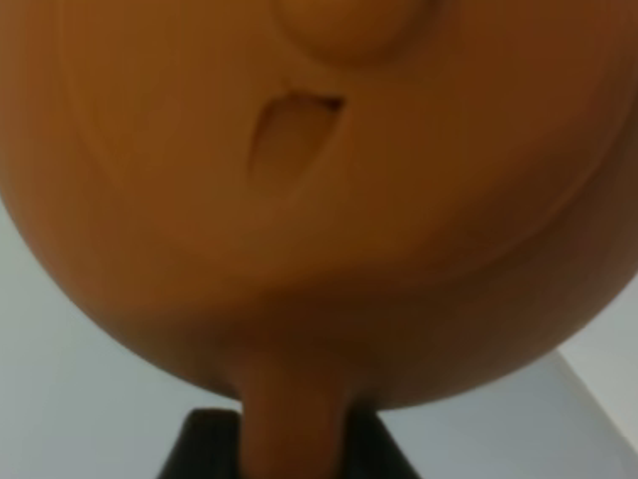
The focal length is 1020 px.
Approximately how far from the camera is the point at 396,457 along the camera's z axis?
0.107 meters

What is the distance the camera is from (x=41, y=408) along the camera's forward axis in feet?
1.012

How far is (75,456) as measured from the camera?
313mm

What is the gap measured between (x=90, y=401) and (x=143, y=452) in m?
0.023

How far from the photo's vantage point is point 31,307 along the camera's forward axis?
301 millimetres

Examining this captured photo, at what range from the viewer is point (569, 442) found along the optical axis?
13.29 inches

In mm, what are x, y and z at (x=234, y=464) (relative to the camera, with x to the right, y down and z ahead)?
(-9, 23, 105)

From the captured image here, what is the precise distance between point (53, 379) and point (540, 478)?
0.527 ft

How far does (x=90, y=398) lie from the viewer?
31.2cm

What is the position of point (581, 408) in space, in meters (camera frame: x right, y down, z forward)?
(0.081, 0.052, 0.325)

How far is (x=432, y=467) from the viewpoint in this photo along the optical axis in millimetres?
341

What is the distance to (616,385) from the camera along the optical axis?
0.300 m

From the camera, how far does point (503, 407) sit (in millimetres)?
341

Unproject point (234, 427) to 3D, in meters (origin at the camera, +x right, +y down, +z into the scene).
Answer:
(-0.009, 0.021, 0.114)
